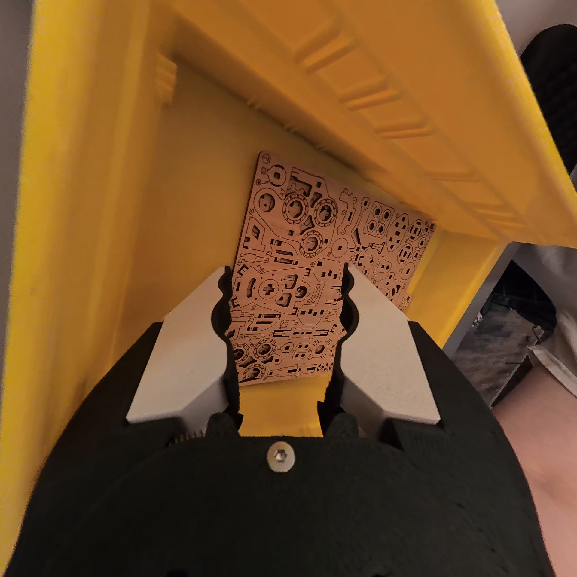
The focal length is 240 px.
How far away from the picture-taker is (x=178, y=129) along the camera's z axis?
0.376ft

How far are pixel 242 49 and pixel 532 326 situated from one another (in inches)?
159.24

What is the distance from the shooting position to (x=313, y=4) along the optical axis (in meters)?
0.06

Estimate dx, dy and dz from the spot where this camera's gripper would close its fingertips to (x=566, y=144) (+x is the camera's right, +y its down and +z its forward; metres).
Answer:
(0.298, -0.139, 0.105)

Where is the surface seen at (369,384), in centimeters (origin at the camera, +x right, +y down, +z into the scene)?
(2.3, 2.7, 6.9)

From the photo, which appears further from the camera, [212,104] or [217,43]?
[212,104]

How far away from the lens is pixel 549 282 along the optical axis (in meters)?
0.38

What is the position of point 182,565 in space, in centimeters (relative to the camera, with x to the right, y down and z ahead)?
(-1.6, 4.3, 3.8)

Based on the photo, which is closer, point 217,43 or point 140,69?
point 140,69

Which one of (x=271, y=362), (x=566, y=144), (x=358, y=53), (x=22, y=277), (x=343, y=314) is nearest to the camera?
(x=22, y=277)

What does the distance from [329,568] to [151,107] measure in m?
0.14

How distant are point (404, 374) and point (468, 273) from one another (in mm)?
212

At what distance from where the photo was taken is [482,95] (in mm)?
72

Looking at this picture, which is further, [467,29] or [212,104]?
[212,104]

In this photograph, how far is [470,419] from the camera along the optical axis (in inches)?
2.36

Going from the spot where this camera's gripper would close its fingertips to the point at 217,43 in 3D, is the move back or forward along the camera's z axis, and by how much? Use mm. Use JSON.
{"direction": "back", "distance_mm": 66}

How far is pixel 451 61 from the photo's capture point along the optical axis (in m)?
0.06

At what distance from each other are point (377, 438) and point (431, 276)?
233 mm

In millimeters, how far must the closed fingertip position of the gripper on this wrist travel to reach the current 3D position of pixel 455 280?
184

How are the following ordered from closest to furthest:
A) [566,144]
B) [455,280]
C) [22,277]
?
1. [22,277]
2. [455,280]
3. [566,144]

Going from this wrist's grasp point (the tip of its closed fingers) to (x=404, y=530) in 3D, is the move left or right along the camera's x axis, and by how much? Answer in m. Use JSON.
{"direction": "right", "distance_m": 0.020}

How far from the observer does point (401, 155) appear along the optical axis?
0.404 feet

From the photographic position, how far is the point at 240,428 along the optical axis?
172 millimetres

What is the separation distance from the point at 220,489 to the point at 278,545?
1.3 cm

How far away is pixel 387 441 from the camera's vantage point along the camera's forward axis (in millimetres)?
62

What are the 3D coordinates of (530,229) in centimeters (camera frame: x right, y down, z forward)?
(16.8, -4.1, 16.8)

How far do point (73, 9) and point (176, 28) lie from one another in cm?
7.2
